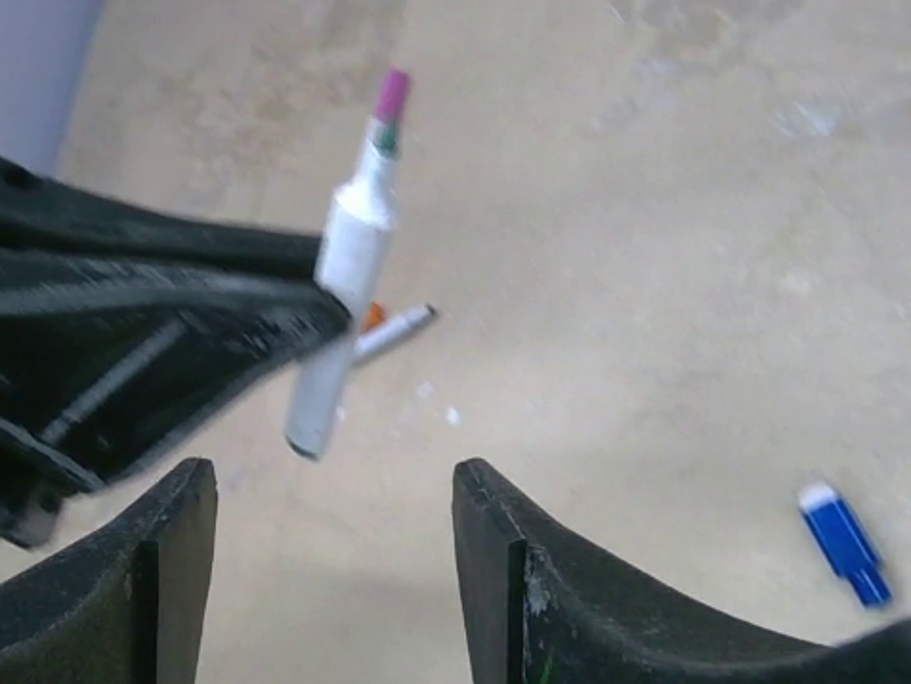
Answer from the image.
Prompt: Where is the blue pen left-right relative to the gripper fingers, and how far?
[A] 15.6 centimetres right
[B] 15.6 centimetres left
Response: [A]

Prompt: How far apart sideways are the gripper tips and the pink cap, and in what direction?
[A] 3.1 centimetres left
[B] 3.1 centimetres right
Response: [B]

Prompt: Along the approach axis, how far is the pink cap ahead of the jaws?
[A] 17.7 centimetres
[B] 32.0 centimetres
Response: [B]

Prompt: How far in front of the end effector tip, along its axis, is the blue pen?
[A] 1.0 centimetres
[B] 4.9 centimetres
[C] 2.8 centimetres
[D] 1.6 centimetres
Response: [B]

